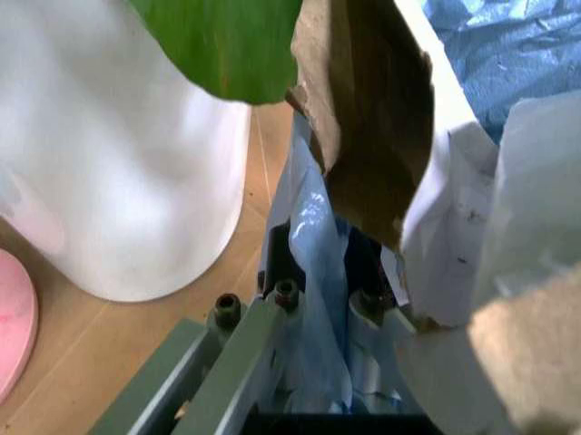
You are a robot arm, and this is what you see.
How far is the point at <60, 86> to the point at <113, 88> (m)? 0.030 metres
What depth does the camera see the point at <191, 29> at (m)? 0.111 metres
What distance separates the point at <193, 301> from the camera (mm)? 472 millimetres
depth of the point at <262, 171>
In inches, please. 23.2 inches
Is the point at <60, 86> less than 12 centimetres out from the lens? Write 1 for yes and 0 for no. 0
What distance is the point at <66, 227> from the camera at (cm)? 30.0 centimetres
